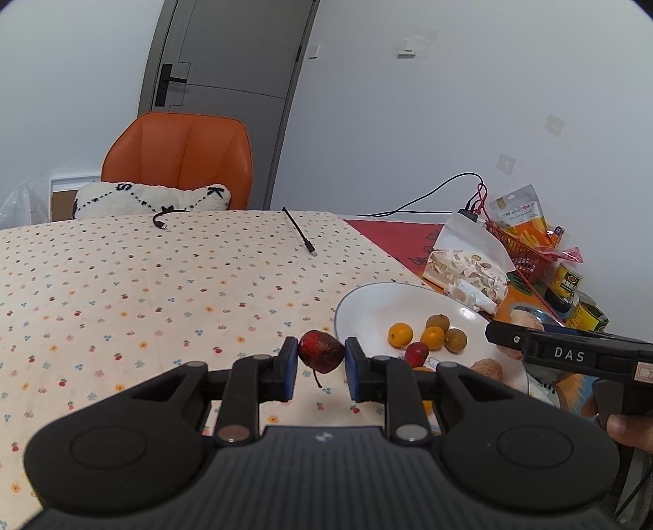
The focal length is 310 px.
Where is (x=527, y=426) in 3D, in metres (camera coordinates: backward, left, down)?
(-0.052, -0.048, 0.036)

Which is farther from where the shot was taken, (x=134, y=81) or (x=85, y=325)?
(x=134, y=81)

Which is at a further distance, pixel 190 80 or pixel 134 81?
pixel 190 80

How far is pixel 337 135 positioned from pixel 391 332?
1269 mm

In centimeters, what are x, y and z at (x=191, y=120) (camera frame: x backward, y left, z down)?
(-80.8, 41.7, -47.9)

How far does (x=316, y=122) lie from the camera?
145.9 centimetres

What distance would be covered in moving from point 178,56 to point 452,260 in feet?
5.27

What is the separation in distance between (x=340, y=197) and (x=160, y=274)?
115.0 centimetres

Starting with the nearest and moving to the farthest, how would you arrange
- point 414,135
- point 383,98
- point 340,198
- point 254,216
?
1. point 254,216
2. point 414,135
3. point 383,98
4. point 340,198

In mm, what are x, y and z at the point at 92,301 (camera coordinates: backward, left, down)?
(-243, 236, 30)

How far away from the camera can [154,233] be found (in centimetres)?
39.7

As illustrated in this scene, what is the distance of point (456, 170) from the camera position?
89.0 centimetres

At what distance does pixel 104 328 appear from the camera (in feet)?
0.72

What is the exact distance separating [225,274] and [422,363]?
24.1cm

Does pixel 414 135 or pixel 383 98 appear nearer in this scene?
pixel 414 135

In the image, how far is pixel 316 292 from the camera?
36.8cm

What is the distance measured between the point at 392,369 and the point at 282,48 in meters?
1.90

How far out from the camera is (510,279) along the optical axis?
62.0cm

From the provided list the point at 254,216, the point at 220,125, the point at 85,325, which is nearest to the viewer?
the point at 85,325

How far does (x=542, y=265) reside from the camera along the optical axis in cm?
60.9

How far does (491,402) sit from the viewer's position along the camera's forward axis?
0.214ft

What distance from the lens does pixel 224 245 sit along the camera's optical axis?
417 mm

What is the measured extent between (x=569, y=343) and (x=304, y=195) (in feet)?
5.12
